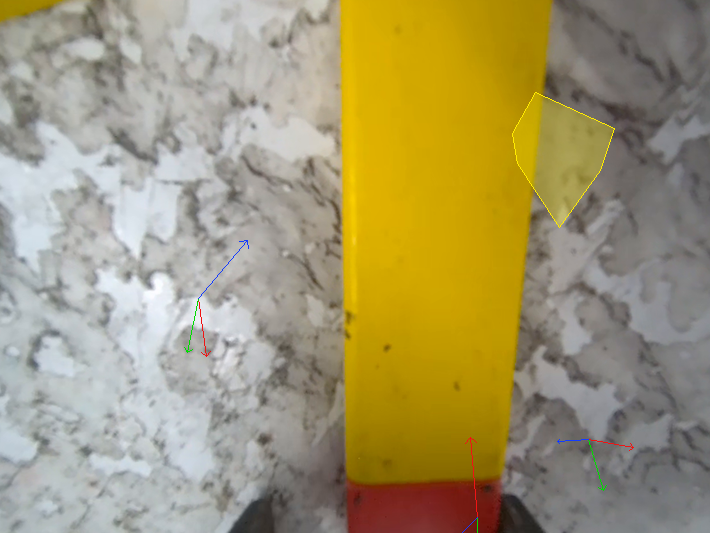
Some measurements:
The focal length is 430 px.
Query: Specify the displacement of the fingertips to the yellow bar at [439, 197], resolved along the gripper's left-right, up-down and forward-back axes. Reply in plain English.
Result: About 10 mm to the right, 69 mm up and 1 mm forward.
